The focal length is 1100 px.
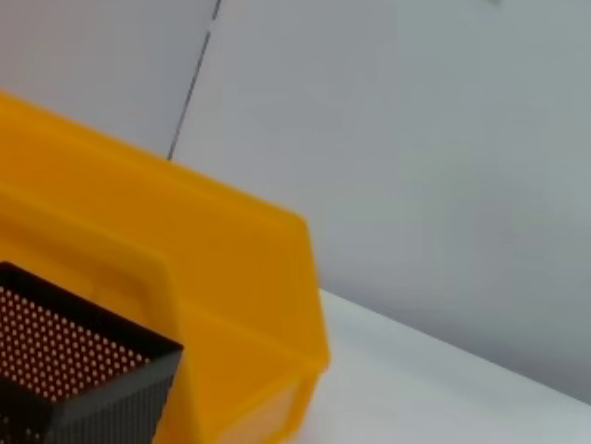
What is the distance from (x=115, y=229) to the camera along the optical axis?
21.67 inches

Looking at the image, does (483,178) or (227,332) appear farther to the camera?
(483,178)

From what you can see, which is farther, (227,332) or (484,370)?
(484,370)

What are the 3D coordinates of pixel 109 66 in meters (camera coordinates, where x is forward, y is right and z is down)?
(0.769, -0.127, -0.107)

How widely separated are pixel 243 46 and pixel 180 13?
66mm

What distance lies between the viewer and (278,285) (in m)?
0.53

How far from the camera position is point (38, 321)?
376mm

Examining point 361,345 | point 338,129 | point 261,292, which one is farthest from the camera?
point 338,129

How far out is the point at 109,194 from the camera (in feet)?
1.80

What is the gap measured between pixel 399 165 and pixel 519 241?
109 mm

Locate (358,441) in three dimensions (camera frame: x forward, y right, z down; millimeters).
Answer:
(608, 34, 120)

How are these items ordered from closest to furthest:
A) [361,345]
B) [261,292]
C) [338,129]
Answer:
[261,292], [361,345], [338,129]

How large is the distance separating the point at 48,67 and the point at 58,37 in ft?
0.07

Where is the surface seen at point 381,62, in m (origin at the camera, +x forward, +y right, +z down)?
(0.846, 0.066, -0.123)

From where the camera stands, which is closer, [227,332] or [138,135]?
[227,332]

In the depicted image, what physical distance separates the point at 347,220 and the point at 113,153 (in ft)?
1.13

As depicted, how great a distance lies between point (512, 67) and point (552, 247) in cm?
14.0

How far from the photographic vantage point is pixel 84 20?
2.359 ft

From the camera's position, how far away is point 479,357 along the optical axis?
852 millimetres

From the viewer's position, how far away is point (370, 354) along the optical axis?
748 millimetres

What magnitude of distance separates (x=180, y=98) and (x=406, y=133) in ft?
0.60

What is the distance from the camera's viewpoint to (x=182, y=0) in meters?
0.82

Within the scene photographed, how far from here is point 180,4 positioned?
82.3 cm
